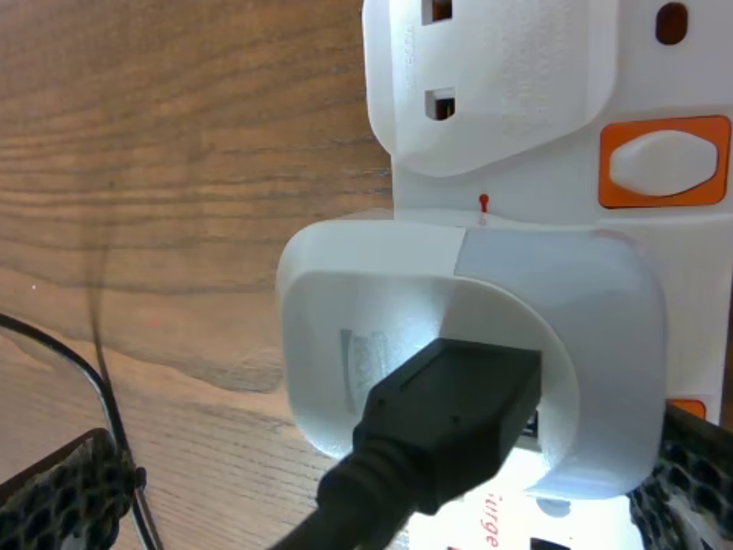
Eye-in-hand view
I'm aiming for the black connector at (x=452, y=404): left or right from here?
Going by the photo, right.
